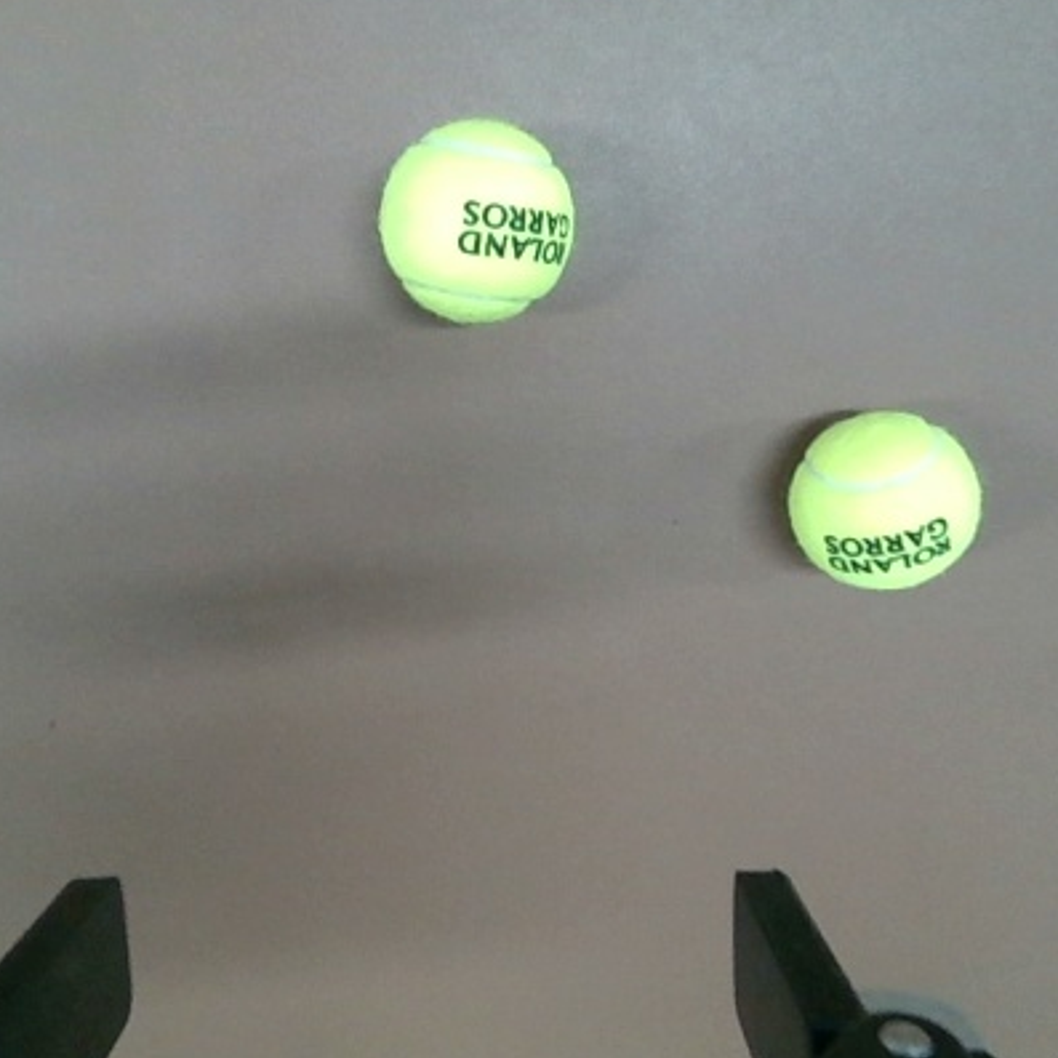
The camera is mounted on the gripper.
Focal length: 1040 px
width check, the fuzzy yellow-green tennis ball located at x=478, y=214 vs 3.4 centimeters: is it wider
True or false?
true
